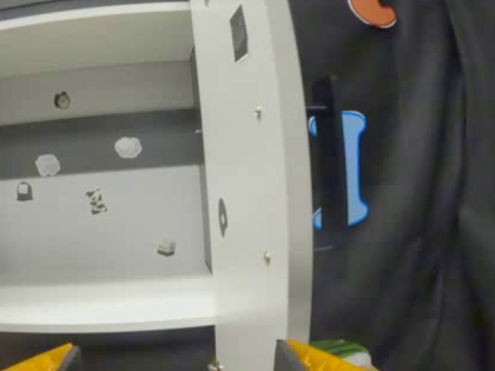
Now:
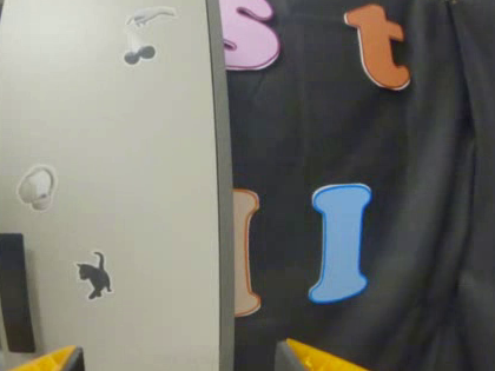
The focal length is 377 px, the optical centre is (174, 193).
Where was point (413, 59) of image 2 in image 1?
[398, 2]
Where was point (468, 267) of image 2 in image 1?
[466, 200]
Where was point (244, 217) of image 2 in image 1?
hidden
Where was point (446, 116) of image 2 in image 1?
[433, 54]
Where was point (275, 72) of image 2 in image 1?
hidden
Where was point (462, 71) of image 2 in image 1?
[447, 14]
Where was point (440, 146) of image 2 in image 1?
[429, 82]
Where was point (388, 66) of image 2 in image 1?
[374, 7]
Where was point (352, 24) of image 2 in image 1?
out of view
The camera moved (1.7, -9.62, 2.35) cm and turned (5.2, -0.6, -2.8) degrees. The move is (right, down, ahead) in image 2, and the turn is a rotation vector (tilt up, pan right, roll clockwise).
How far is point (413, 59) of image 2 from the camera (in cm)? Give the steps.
Same point in image 1: (398, 2)
Lens distortion: too large to triangulate
Depth ≈ 84.1 cm
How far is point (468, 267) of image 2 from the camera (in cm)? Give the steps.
Same point in image 1: (466, 200)
Lens distortion: too large to triangulate
Depth ≈ 82.5 cm
